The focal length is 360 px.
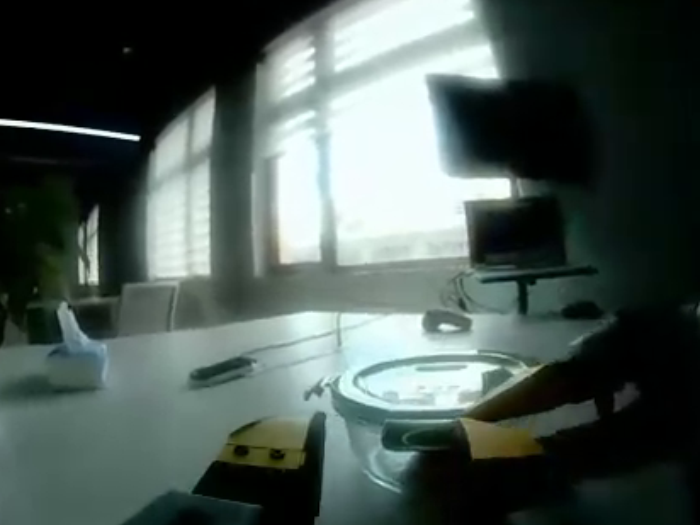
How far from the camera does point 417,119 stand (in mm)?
1755

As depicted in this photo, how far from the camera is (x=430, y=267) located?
1.728 metres

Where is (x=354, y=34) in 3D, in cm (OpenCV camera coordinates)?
(0.3, -146.4, 199.5)

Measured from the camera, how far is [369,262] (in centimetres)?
197.9

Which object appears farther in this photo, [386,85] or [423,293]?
[386,85]

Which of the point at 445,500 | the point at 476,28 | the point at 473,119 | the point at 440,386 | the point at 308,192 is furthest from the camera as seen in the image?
the point at 308,192

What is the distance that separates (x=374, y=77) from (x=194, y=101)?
7.851 ft

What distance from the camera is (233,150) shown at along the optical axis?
2688 mm

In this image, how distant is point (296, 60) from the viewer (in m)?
2.333

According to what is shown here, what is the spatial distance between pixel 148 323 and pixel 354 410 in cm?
179.0

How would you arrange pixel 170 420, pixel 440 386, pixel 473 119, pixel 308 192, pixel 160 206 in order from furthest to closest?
pixel 160 206 → pixel 308 192 → pixel 473 119 → pixel 170 420 → pixel 440 386

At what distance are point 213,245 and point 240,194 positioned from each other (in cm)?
53.5

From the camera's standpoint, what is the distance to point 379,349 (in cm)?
70.5

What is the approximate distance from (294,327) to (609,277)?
111.7cm

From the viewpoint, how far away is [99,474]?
0.208 metres

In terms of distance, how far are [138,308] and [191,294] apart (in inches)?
13.03

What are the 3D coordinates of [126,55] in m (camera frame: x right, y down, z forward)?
(-2.128, -1.916, 2.476)

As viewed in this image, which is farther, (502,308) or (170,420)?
(502,308)

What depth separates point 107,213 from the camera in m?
4.727

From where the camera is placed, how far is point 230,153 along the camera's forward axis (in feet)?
8.897

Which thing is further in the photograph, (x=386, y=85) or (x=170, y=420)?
(x=386, y=85)

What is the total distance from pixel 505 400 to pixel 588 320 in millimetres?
801

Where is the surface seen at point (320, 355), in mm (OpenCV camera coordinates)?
(-59, 179, 678)
